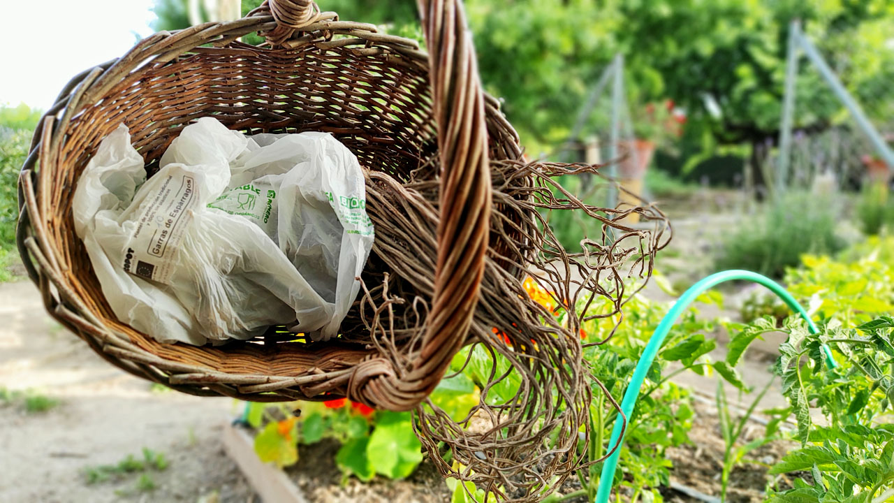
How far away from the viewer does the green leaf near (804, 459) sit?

approximately 0.873m

